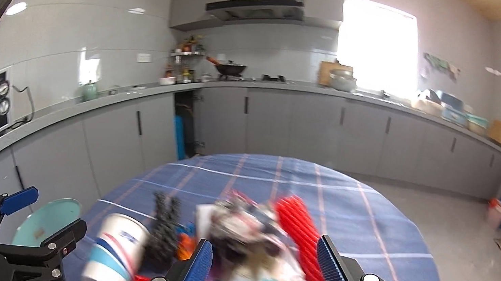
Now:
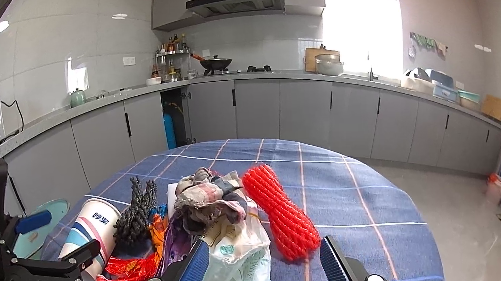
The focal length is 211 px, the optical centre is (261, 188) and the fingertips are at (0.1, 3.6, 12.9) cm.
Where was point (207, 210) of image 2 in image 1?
[249, 244]
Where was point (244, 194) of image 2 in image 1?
[278, 226]
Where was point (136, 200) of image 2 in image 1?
[161, 217]
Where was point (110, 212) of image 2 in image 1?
[137, 231]
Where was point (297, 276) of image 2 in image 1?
out of view
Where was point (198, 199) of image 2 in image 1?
[240, 233]
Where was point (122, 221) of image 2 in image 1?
[152, 241]
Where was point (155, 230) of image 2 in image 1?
[183, 250]
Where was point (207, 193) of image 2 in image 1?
[248, 226]
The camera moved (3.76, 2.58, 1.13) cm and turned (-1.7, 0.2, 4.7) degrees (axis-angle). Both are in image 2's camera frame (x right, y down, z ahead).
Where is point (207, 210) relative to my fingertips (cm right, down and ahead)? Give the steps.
In image 1: (249, 244)
Lens distortion: small
Without the rotation = (249, 244) rotated by (1.7, -0.2, -4.7) degrees = (253, 238)
Disparity in x = 253 - 207 = 46 px
Pixels from centre = 253 - 261 = -8 px
Depth = (focal length * move right - pixels from centre * move ahead) / disparity = (211 * 3.76 - (-8) * 1.13) / 46 = (793.36 - (-9.04)) / 46 = 802.4 / 46 = 17.4 cm
Right of the camera: about -4.6 cm
Down from the camera: about 1.9 cm
From the fingertips = (right, down, depth) - fingertips = (-4.6, 1.9, 17.4) - (0.1, 3.6, 12.9) = (-4.7, -1.7, 4.5) cm
Would the fingertips close on that exact spot? no
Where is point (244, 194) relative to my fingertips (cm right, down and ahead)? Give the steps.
In image 1: (278, 226)
Lens distortion: small
Without the rotation = (278, 226) rotated by (1.7, -0.2, -4.7) degrees = (280, 218)
Disparity in x = 280 - 244 = 36 px
Pixels from centre = 280 - 261 = 19 px
Depth = (focal length * move right - pixels from centre * move ahead) / disparity = (211 * 3.76 - 19 * 1.13) / 36 = (793.36 - 21.47) / 36 = 771.89 / 36 = 21.4 cm
Right of the camera = (x - centre x) * depth / focal length = (244 - 261) * 21.4 / 211 = -1.7 cm
Down from the camera = (y - centre y) * depth / focal length = (194 - 188) * 21.4 / 211 = 0.6 cm
From the fingertips = (right, down, depth) - fingertips = (-1.7, 0.6, 21.4) - (0.1, 3.6, 12.9) = (-1.8, -3.0, 8.5) cm
Would the fingertips close on that exact spot? no
